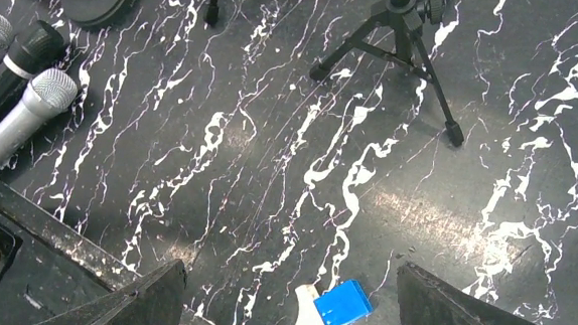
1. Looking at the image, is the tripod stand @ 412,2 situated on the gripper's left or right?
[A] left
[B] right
B
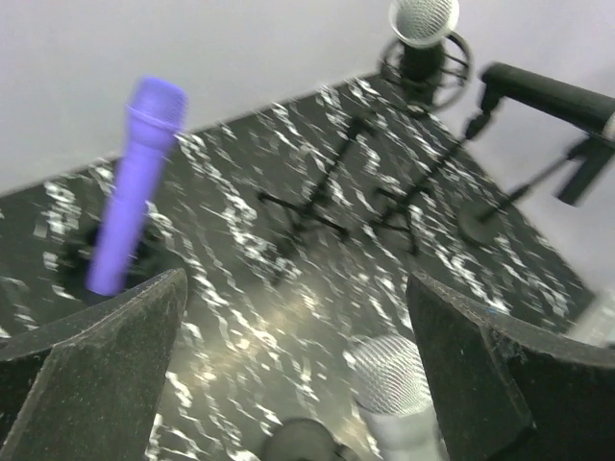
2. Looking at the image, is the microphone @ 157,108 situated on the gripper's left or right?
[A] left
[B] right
A
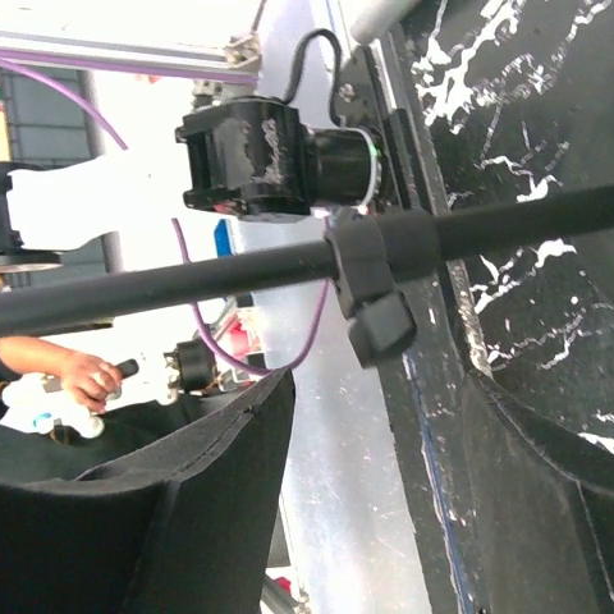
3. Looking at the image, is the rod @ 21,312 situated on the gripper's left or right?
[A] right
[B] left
B
